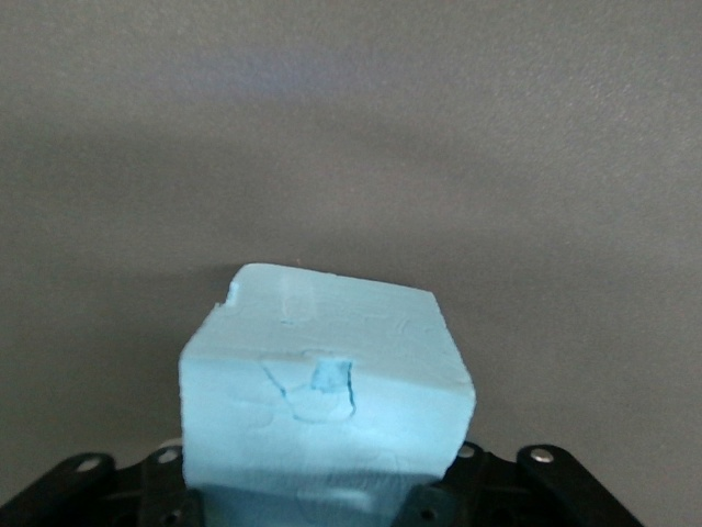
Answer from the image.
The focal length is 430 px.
(1) Let me know the depth of the spot at pixel column 238, row 284. (in millimeters)
Solution: 117
(2) camera to the spot at pixel column 516, row 87 distance pls
(in millimeters)
Solution: 122
(3) How far does the camera sit from the spot at pixel column 632, row 203, in millimeters?
Solution: 134
